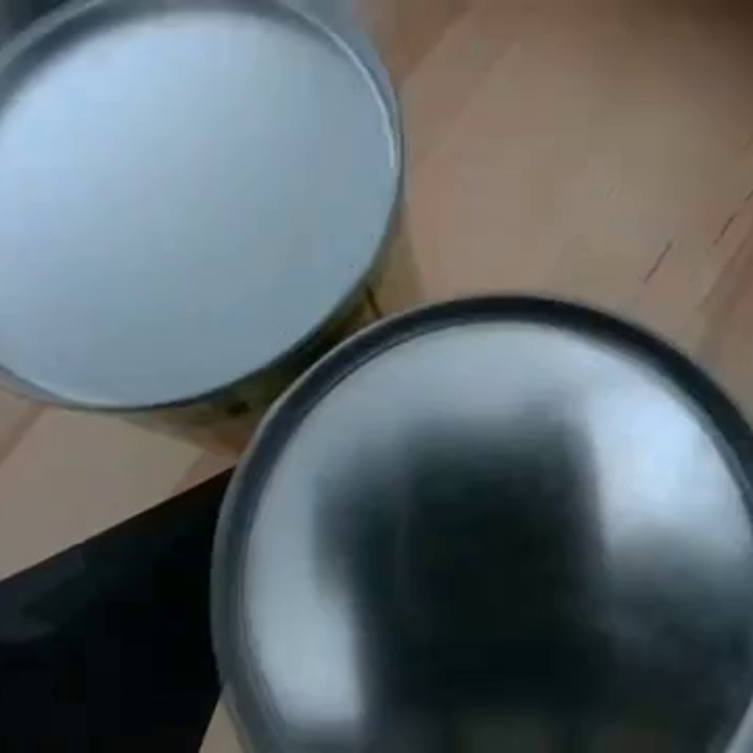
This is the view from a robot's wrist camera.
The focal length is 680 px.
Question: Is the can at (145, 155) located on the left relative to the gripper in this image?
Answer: yes

